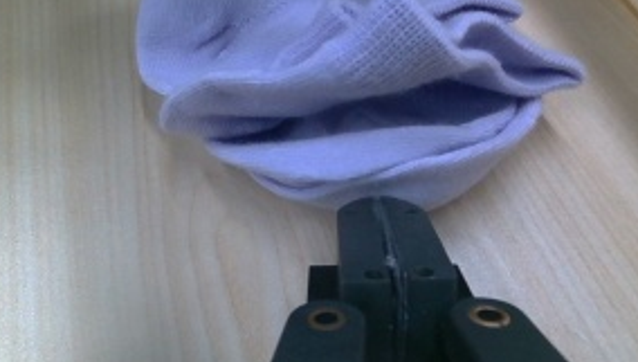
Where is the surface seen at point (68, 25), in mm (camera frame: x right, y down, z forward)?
(-81, -50, 164)

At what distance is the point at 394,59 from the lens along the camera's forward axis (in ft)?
0.29

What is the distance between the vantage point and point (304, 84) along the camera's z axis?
0.09 m

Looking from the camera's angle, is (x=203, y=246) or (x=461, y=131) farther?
(x=203, y=246)

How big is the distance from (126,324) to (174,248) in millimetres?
20

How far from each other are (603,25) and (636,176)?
5.2 centimetres

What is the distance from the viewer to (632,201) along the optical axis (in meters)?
0.12

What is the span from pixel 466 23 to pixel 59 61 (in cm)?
12.5

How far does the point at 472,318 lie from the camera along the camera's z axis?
0.06 meters

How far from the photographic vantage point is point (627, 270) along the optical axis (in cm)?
10.7

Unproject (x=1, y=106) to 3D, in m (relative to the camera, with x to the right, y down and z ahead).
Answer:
(-0.093, -0.022, 0.147)

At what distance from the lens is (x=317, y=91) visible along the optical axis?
91 millimetres

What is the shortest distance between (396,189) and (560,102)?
0.218ft

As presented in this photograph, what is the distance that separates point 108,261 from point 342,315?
7.7cm

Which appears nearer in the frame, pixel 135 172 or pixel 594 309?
pixel 594 309

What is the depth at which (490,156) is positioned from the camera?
9.7 cm

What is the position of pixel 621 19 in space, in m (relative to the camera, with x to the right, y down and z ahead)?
(0.091, -0.048, 0.146)

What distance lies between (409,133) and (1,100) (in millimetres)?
125

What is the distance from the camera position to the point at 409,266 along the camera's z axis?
7.3 centimetres

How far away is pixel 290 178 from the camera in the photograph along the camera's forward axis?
9.7 centimetres

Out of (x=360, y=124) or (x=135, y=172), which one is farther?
(x=135, y=172)
